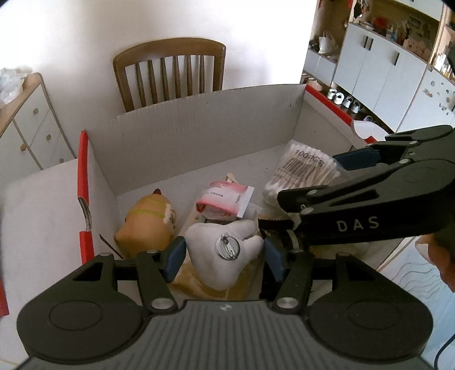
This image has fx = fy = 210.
Q1. The pink packet is where the yellow plush toy has to end up. Which way does it move, left or right?
A1. right

Q2. Is the pink packet over 2 centimeters wide?
A2. yes

